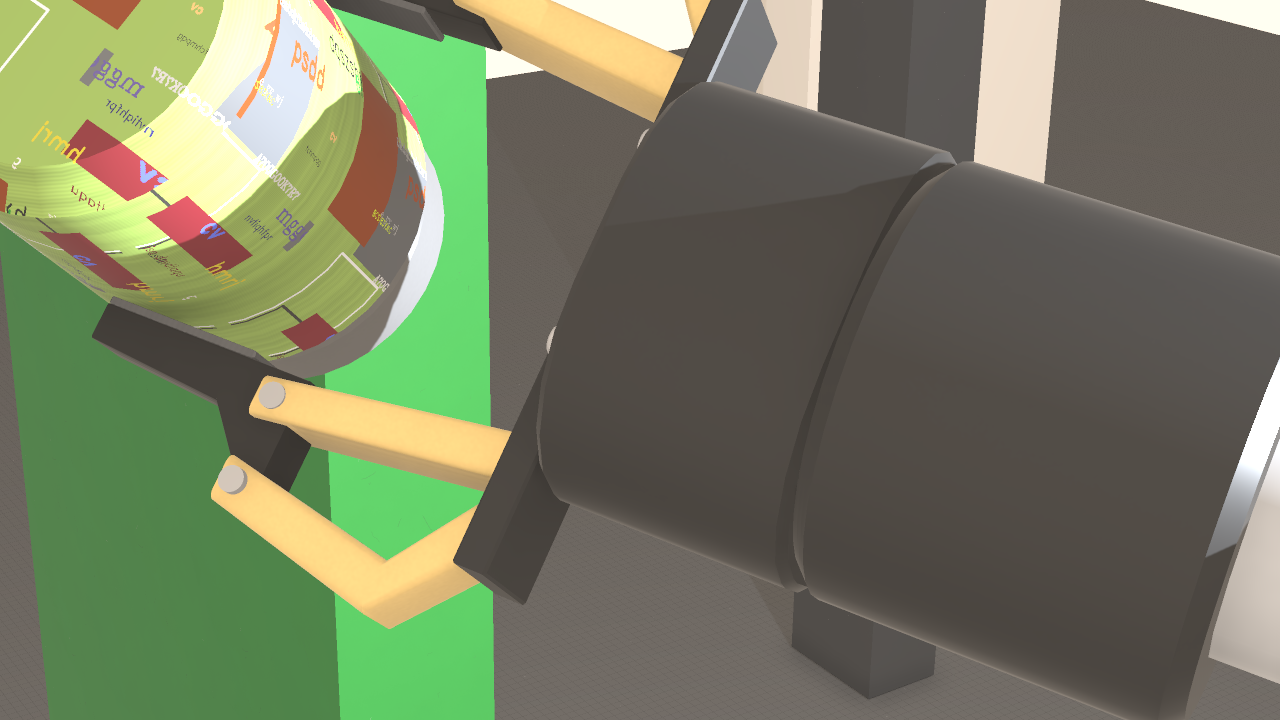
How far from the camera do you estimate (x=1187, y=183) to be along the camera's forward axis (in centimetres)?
452.8

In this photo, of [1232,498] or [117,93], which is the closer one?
[1232,498]

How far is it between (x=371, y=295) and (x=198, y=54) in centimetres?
7.5

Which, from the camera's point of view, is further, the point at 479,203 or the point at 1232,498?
the point at 479,203

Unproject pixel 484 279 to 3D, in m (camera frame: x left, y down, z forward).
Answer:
(0.091, -0.047, 1.244)

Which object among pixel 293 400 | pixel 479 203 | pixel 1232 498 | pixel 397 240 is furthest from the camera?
pixel 479 203

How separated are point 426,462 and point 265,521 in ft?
0.09

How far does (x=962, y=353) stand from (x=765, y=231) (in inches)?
1.47

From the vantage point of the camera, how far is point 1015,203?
307mm

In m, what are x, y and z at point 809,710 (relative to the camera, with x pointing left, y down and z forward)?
(-0.204, 0.421, 2.558)

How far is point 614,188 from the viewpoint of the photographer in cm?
443.7

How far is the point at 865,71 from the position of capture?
234.0 cm

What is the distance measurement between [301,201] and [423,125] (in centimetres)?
84.5

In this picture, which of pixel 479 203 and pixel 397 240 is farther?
pixel 479 203

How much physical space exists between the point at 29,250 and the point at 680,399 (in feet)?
4.55

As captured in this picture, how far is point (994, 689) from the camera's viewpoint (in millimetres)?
2609

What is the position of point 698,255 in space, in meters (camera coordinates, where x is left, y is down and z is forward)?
(-0.009, -0.015, 0.313)

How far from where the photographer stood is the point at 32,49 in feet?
1.08

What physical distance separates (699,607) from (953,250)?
2.51 m

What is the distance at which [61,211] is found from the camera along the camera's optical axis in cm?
32.5

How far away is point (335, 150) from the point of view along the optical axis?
0.35m

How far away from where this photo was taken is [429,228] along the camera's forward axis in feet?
1.32

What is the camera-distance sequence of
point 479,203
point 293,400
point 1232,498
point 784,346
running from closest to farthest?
point 1232,498 < point 784,346 < point 293,400 < point 479,203
